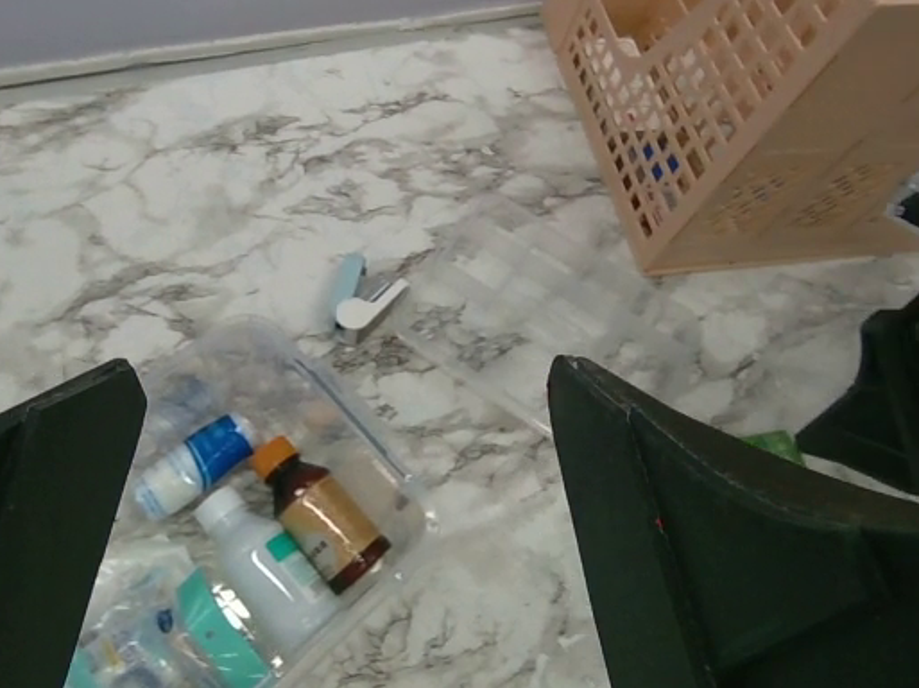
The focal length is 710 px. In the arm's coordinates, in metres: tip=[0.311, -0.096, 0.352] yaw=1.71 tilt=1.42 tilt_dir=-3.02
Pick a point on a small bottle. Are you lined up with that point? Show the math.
Small bottle: at (321, 516)
Where the gripper would land if it went straight down: (300, 584)
Offset right in the image ≈ 0.011 m
Offset up in the image ≈ 0.038 m
Image right, in the arm's axes = (cos(yaw), sin(yaw)) = (cos(1.71), sin(1.71)) = (-0.139, 0.990)
Image up, in the arm's axes = (-sin(yaw), cos(yaw)) = (-0.990, -0.139)
Move = offset right * image right + offset up * image up = 0.011 * (-0.139, 0.990) + 0.038 * (-0.990, -0.139) = (-0.039, 0.006) m
Target = tip + move = (0.311, -0.096) + (-0.039, 0.006) = (0.272, -0.090) m
Distance to move = sqrt((-0.039)^2 + 0.006^2) = 0.039 m
Lined up (within 0.02 m)? 0.039 >= 0.02, so no
